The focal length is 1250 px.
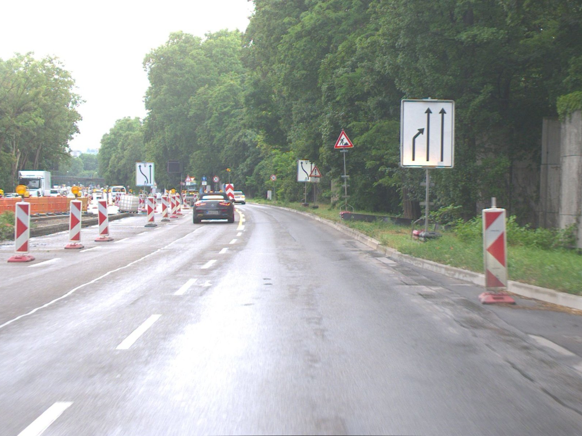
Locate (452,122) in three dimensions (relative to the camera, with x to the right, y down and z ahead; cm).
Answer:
(385, -226, 2957)

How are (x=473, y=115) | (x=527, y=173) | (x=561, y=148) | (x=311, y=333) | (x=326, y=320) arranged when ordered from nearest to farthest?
(x=311, y=333) → (x=326, y=320) → (x=473, y=115) → (x=561, y=148) → (x=527, y=173)

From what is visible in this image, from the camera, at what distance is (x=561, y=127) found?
3938 centimetres

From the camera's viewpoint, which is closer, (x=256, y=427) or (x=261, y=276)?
(x=256, y=427)

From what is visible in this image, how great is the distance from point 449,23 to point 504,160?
4.45 metres

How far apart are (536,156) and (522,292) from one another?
24.9 meters

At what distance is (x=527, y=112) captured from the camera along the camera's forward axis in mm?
43303

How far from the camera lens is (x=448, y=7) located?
36.9 meters

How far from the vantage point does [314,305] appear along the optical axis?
53.5 ft

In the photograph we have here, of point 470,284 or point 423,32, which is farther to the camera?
point 423,32

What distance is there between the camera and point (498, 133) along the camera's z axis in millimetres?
44653

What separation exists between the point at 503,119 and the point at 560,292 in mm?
22423

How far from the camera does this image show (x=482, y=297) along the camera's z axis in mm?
17518

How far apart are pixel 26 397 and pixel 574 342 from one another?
19.3 ft

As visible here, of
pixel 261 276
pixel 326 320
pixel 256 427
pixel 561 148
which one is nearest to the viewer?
pixel 256 427

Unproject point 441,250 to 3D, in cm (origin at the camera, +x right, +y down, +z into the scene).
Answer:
(305, 66, 2522)

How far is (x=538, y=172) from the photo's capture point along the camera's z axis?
43.9m

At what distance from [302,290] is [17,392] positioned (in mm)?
9511

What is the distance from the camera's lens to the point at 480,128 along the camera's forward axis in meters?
37.5

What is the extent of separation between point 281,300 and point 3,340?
507 cm

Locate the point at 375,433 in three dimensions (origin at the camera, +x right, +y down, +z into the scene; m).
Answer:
(0.54, 1.37, 7.97)

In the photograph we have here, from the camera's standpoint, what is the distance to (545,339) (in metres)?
12.7

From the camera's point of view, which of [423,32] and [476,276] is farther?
[423,32]
